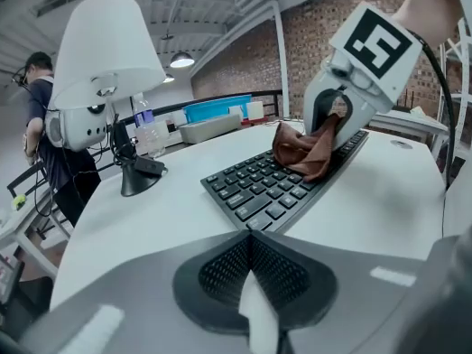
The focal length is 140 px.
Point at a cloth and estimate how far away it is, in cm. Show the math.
Location: (308, 145)
Endpoints: (275, 136), (332, 150)
Size in pixels = sqrt((332 - 275)^2 + (150 - 136)^2) = 59 px
Actual size: about 8.0 cm
Depth = focal length * actual size / size in pixels = 140 * 8.0 / 59 = 19.0 cm
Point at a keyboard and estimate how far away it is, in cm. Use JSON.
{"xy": [250, 186], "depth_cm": 16.9}
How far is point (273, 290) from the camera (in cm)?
6.9
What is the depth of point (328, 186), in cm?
17.2
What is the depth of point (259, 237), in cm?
9.8
